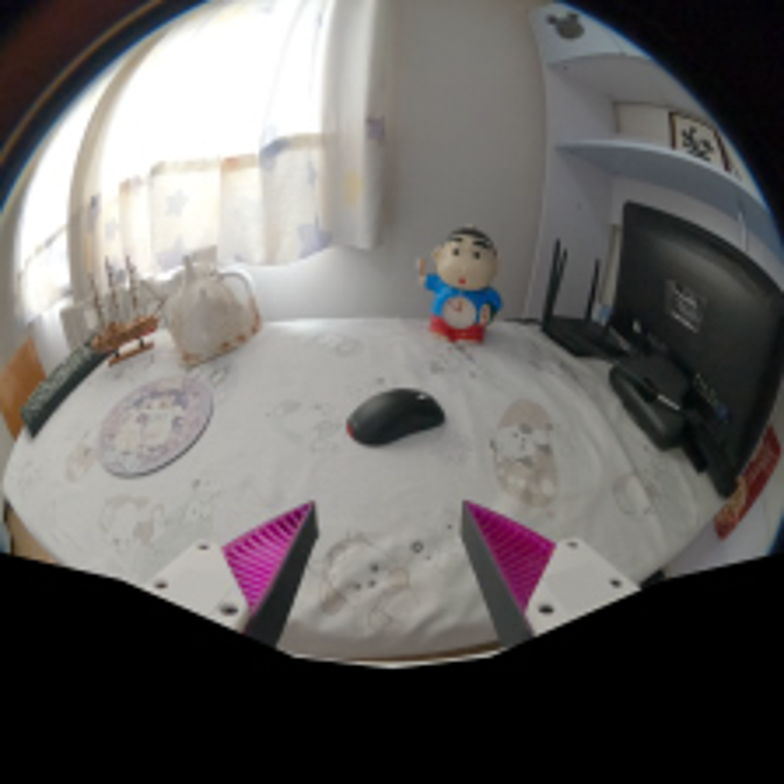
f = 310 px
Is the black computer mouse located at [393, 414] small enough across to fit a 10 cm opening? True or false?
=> True.
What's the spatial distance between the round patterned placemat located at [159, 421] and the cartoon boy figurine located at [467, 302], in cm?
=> Approximately 55.4 cm.
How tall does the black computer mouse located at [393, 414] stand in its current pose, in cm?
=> Approximately 2.9 cm.
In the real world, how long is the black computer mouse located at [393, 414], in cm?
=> Approximately 11.2 cm.
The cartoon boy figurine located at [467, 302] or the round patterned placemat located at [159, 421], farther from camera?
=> The cartoon boy figurine.
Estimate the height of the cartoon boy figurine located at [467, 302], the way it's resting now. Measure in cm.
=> Approximately 20.5 cm.
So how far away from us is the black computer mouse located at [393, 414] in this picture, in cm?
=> Approximately 37.7 cm.
